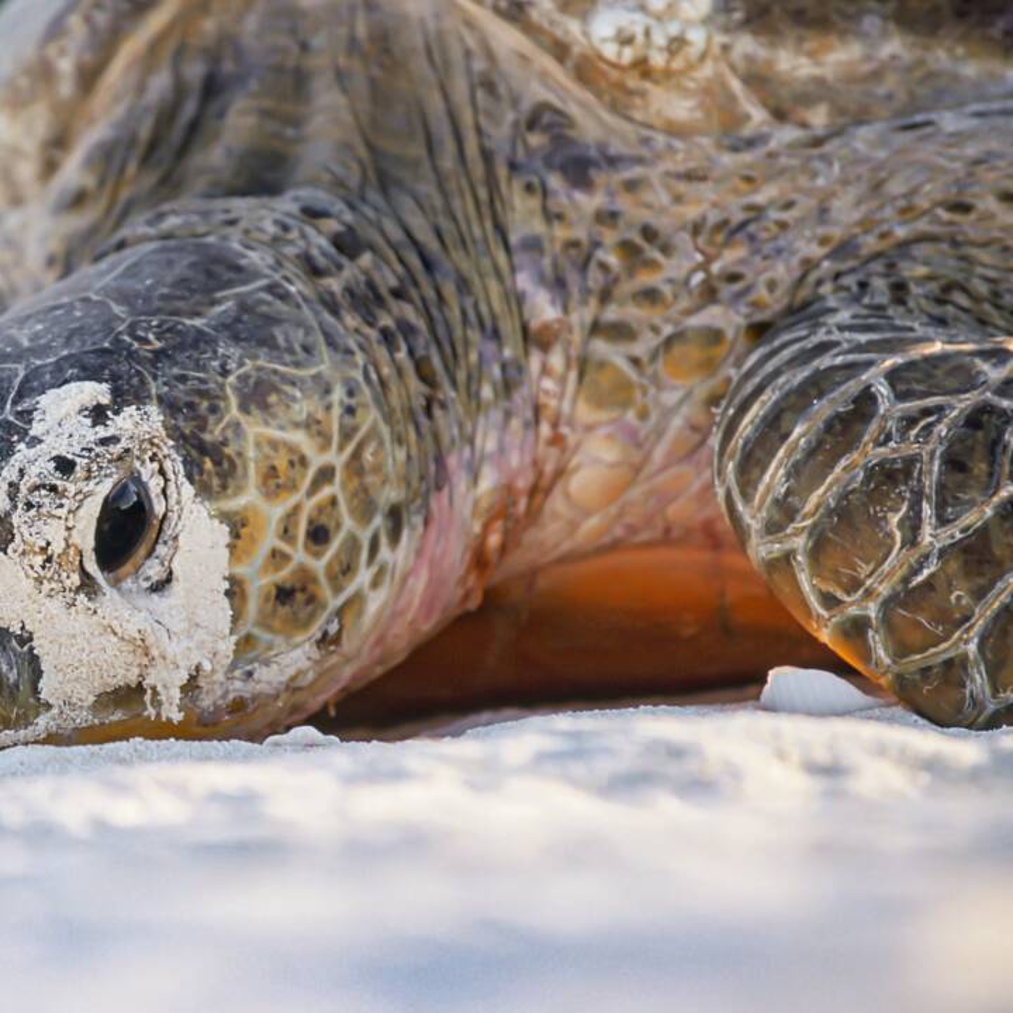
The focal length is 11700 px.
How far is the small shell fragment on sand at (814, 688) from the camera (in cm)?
240.7
